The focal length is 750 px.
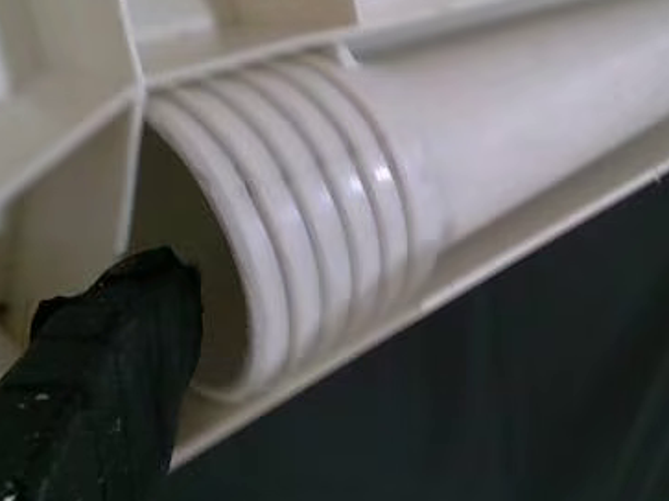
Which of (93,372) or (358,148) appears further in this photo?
(358,148)

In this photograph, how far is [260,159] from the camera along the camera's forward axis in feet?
0.31

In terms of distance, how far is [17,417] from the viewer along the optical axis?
2.65 inches

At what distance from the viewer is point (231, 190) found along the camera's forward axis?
0.09 meters

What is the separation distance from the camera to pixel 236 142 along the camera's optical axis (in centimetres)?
9.3

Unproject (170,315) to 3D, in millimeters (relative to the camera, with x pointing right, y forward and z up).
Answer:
(-19, 90, -8)

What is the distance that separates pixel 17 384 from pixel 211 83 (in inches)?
1.77

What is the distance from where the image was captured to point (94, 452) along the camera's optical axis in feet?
0.23

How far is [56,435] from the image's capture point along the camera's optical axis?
0.07 metres

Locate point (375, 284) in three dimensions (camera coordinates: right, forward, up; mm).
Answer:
(6, 109, -5)

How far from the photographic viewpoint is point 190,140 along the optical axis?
3.64 inches

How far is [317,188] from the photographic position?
98mm

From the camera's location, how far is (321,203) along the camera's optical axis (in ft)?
0.32

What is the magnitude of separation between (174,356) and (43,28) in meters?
0.04

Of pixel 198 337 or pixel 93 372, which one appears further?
pixel 198 337

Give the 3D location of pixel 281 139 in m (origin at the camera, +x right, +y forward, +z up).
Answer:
(-0.007, 0.096, 0.014)

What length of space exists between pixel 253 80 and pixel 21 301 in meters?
0.04

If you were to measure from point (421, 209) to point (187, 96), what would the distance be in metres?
0.04

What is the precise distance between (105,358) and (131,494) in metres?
0.02
